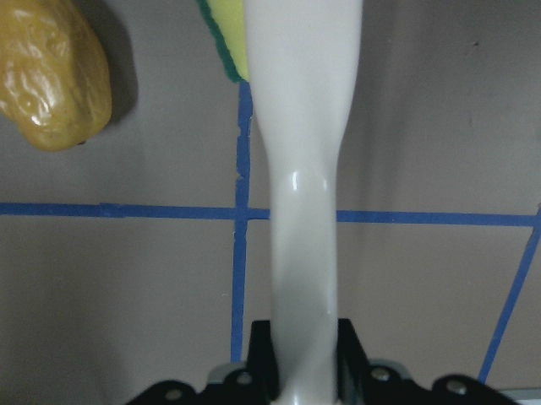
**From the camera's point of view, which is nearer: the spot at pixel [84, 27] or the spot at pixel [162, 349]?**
The spot at pixel [84, 27]

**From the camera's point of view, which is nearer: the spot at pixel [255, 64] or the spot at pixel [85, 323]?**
The spot at pixel [255, 64]

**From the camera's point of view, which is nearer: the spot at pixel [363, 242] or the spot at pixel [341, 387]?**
The spot at pixel [341, 387]

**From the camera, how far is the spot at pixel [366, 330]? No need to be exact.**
About 354 mm

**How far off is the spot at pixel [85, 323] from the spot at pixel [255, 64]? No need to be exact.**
About 288 mm

